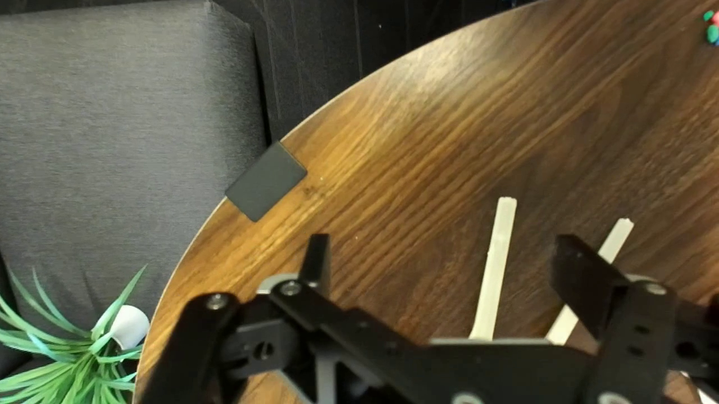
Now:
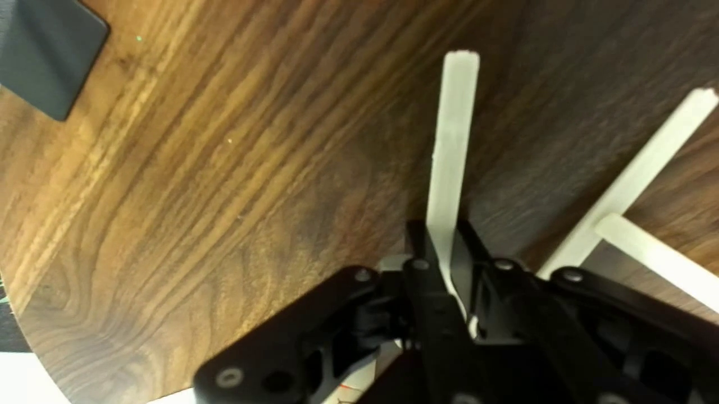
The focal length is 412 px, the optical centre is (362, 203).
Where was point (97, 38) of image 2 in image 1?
[297, 177]
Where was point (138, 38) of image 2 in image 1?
[321, 178]
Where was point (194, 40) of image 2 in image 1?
[352, 180]
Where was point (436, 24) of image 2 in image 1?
[484, 180]
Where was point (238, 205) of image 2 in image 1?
[349, 281]
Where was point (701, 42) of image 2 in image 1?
[617, 195]
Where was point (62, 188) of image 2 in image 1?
[232, 266]
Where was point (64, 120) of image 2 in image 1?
[256, 221]
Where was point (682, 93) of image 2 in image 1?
[614, 220]
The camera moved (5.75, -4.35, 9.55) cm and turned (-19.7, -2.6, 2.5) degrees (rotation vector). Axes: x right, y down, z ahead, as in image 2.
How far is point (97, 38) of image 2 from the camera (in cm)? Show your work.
Same point in image 1: (297, 177)
Lens distortion: small
With the camera's turn undone = (297, 177) rotated by (19.7, 2.6, -2.5) degrees = (307, 29)
Disparity in x = 307 - 97 = 210 px
Pixels from centre = 307 - 362 = -55 px
Depth = (focal length × move right - pixels from centre × move ahead) / disparity = (412 × 5.75 - (-55) × 9.55) / 210 = (2369 - (-525.25)) / 210 = 2894.25 / 210 = 13.8 cm
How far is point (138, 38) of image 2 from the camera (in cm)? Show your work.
Same point in image 1: (321, 178)
Lens distortion: small
With the camera's turn undone = (321, 178) rotated by (19.7, 2.6, -2.5) degrees = (333, 29)
Disparity in x = 333 - 138 = 195 px
Pixels from centre = 333 - 362 = -29 px
Depth = (focal length × move right - pixels from centre × move ahead) / disparity = (412 × 5.75 - (-29) × 9.55) / 195 = (2369 - (-276.95)) / 195 = 2645.95 / 195 = 13.6 cm
